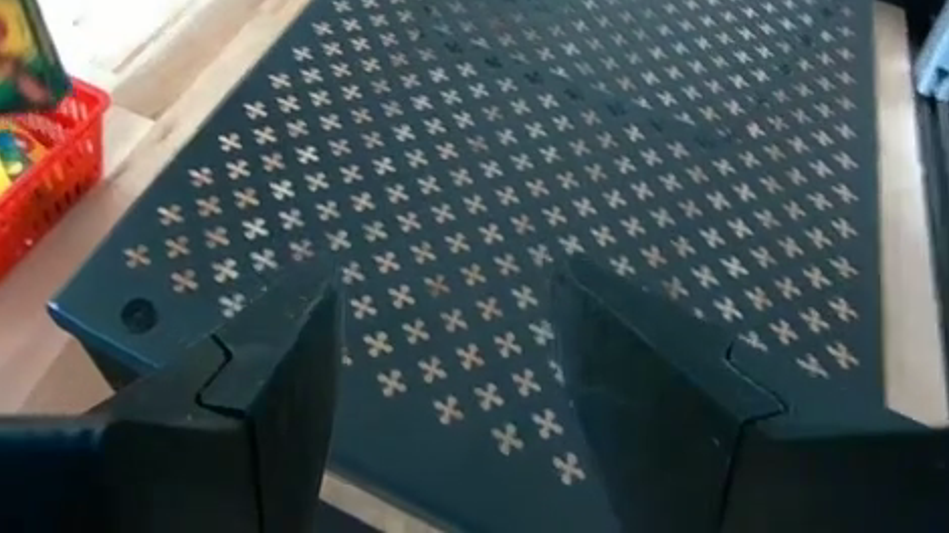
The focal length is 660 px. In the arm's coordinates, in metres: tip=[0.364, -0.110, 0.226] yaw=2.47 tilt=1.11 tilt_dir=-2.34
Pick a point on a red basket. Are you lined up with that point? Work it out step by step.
Red basket: at (39, 184)
Spot straight below the gripper: (371, 443)
Offset right in the image ≈ -0.150 m
Offset up in the image ≈ 0.153 m
Image right, in the arm's axes = (cos(yaw), sin(yaw)) = (cos(2.47), sin(2.47)) = (-0.783, 0.622)
Image up, in the arm's axes = (-sin(yaw), cos(yaw)) = (-0.622, -0.783)
Move = offset right · image right + offset up · image up = -0.150 · (-0.783, 0.622) + 0.153 · (-0.622, -0.783) = (0.022, -0.213) m
New position = tip + move = (0.364, -0.110) + (0.022, -0.213) = (0.386, -0.323) m
Distance to move = √(0.022² + (-0.213)²) = 0.214 m
Lined up (within 0.02 m)? 0.214 ≥ 0.02, so no
